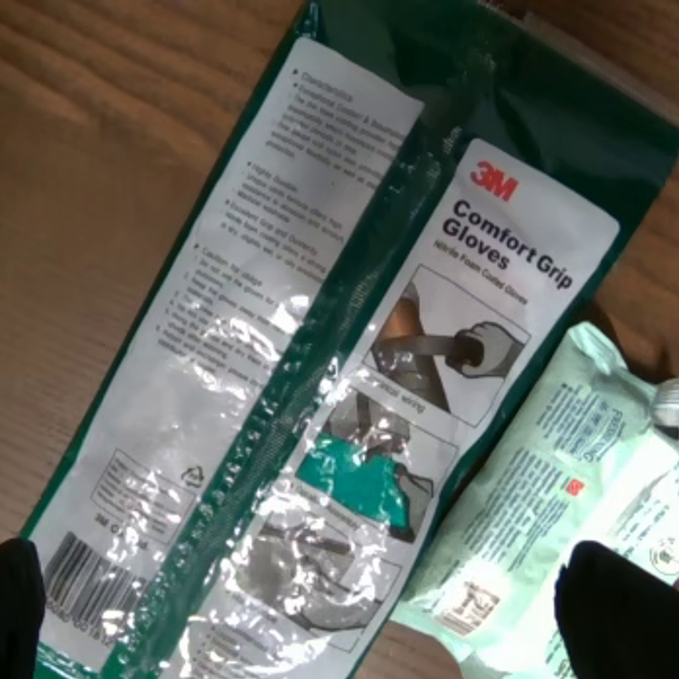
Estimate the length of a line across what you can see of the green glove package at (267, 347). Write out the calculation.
Real span ≈ 12.8 cm
Edge pixels: (158, 280), (465, 469)
Span in the image = sqrt((465 - 158)^2 + (469 - 280)^2) = 361 px
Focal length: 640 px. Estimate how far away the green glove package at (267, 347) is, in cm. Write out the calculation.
Depth = focal length * real span / span in the image = 640 * 12.8 / 361 = 22.7 cm
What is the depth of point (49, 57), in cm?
22.8
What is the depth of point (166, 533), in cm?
23.2
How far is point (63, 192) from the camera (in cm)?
23.3
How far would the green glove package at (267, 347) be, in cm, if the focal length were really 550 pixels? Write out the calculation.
Depth = focal length * real span / span in the image = 550 * 12.8 / 361 = 19.5 cm
